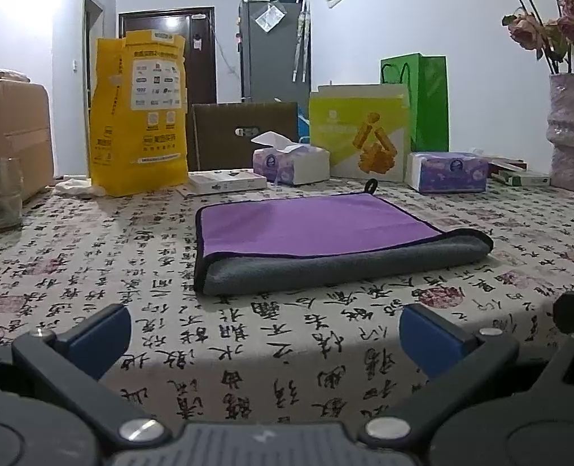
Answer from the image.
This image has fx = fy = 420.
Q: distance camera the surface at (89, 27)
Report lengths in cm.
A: 362.4 cm
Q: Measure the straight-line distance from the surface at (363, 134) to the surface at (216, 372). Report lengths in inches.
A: 26.8 in
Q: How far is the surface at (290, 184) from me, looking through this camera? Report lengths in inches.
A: 32.1 in
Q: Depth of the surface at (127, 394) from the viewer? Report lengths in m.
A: 0.254 m
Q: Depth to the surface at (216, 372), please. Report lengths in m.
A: 0.264 m
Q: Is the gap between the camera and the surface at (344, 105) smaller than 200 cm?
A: yes
